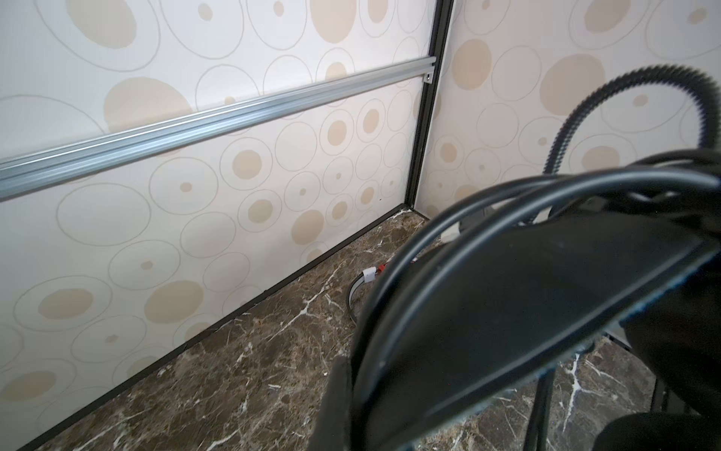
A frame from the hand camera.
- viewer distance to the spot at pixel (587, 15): 46 centimeters
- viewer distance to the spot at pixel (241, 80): 42 centimeters
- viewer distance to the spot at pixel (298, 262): 74 centimeters
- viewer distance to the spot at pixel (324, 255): 77 centimeters
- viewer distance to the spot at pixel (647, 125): 46 centimeters
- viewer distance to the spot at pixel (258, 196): 55 centimeters
